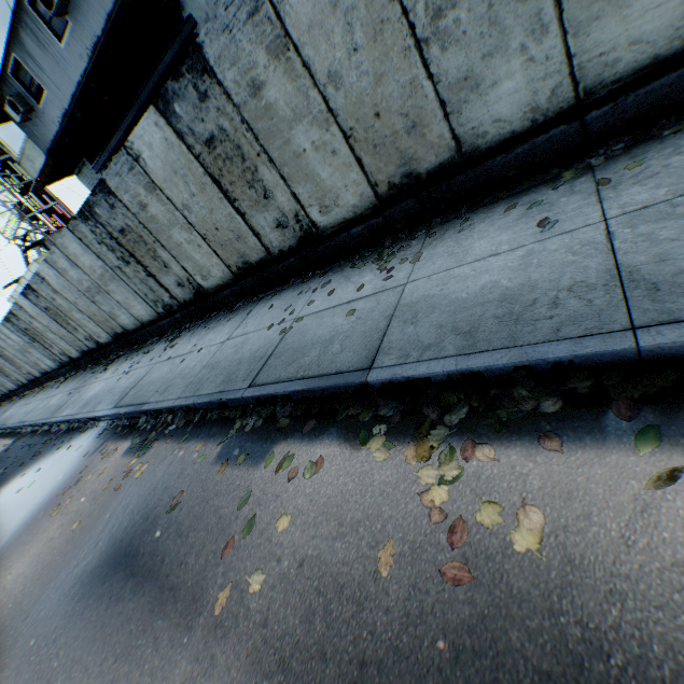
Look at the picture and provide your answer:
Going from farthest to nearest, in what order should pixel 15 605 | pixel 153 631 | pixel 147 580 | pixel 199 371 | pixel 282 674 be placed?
pixel 199 371 → pixel 15 605 → pixel 147 580 → pixel 153 631 → pixel 282 674

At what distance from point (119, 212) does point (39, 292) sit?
22.8 feet

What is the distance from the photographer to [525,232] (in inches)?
132

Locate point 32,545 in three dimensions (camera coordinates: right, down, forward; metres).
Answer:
(-4.41, 2.90, 4.90)

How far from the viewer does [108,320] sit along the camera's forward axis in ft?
36.2

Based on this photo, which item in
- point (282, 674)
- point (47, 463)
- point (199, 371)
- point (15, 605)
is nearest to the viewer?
point (282, 674)

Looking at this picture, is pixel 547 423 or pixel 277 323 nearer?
pixel 547 423

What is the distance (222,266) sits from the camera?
23.7 ft

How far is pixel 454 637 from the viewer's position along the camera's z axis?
156 centimetres

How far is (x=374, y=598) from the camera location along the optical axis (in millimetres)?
1870

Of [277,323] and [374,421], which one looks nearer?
[374,421]

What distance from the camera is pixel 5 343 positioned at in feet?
56.0

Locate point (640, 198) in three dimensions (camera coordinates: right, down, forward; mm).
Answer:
(2384, -1146, 2762)

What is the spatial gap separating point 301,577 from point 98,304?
1129 cm

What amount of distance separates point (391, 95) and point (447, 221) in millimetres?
1629

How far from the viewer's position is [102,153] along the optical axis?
41.7 feet

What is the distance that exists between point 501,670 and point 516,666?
64mm

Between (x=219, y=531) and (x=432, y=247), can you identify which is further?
(x=432, y=247)

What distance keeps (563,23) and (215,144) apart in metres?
4.53

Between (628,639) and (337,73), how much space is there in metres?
5.25

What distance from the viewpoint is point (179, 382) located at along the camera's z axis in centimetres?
600

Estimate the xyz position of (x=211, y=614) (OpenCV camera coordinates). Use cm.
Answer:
(-90, 188, 237)

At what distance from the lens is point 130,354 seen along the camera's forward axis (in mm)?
11095
